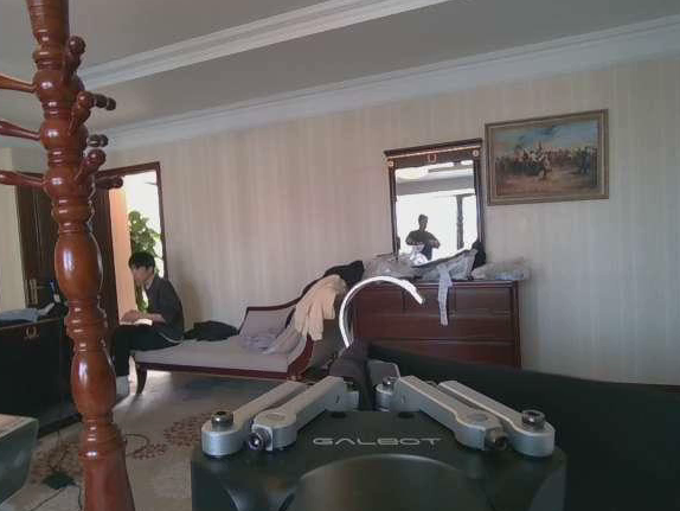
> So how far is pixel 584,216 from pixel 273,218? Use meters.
2.5 m.
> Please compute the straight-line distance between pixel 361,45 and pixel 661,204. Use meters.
2.3 m.
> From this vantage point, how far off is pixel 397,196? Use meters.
3.7 m.
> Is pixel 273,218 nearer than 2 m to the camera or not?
Nope.
